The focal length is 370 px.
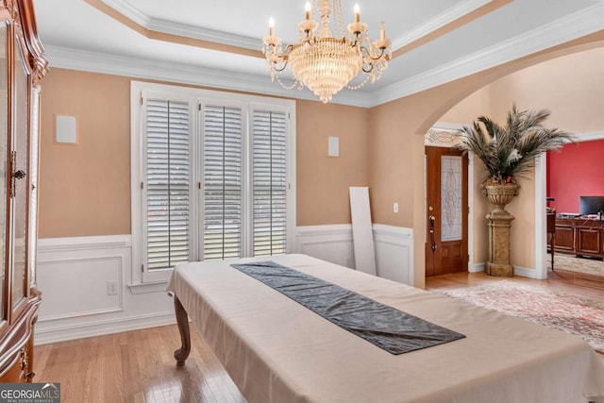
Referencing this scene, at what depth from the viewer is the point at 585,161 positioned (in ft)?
26.9

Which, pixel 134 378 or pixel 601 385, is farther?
pixel 134 378

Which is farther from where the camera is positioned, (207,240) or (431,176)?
(431,176)

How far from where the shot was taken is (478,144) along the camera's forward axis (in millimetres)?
5820

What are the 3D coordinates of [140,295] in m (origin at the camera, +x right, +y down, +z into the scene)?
(-1.63, 0.95, 3.68)

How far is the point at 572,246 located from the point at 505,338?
7.80 meters

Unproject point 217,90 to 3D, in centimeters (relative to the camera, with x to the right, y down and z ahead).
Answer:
(-92, -121, 400)

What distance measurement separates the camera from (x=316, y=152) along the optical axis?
14.9ft

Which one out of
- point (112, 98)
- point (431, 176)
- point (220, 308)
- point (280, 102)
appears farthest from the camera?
point (431, 176)

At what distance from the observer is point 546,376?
1.26 metres

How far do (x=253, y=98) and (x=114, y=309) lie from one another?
2.62 metres

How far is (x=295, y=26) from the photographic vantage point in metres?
3.17

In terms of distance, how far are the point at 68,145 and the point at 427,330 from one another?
3437mm

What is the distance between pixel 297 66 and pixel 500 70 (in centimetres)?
209

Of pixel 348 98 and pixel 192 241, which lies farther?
pixel 348 98

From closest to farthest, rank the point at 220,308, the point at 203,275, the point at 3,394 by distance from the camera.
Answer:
1. the point at 3,394
2. the point at 220,308
3. the point at 203,275

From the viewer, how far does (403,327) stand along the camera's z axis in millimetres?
1536

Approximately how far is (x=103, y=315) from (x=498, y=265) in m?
5.65

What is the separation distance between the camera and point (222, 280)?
2357 mm

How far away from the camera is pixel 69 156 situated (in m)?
3.40

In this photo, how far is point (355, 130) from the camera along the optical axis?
4.80 metres

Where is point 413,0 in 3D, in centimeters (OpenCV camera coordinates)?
(82, -148, 270)

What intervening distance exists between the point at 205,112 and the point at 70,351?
254 cm
